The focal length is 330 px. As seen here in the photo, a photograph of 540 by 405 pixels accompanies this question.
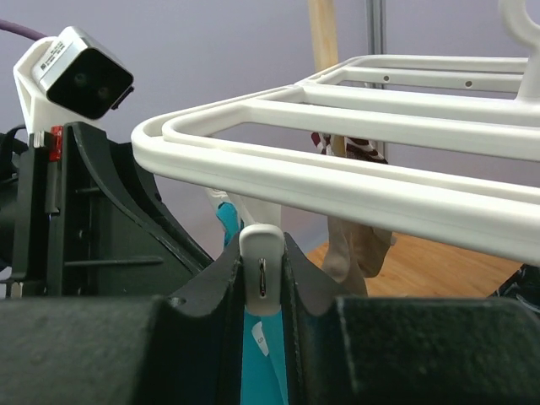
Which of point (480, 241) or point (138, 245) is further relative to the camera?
point (138, 245)

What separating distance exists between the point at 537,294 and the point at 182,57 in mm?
613

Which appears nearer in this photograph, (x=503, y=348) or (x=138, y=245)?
(x=503, y=348)

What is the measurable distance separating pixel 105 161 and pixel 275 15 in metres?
0.569

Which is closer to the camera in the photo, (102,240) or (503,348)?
(503,348)

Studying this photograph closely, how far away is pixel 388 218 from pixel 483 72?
25.8 centimetres

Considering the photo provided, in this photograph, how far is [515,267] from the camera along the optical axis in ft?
2.112

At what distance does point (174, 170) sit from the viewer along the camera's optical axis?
5.12 inches

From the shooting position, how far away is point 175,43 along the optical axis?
1.793ft

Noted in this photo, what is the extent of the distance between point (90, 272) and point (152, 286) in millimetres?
37

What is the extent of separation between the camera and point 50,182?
0.550ft

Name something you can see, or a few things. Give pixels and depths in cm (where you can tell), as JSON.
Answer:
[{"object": "hanger", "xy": [354, 180]}, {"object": "clip", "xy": [260, 243], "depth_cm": 11.8}]

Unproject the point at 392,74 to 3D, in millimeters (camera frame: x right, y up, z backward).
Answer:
(116, 116, -297)

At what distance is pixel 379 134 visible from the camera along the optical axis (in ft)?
0.562

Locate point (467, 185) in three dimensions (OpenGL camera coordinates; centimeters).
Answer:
(5.9, 0.5, -9.5)

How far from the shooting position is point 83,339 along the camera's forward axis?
0.031 m

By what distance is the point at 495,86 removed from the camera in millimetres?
258

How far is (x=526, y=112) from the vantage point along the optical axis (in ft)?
0.590
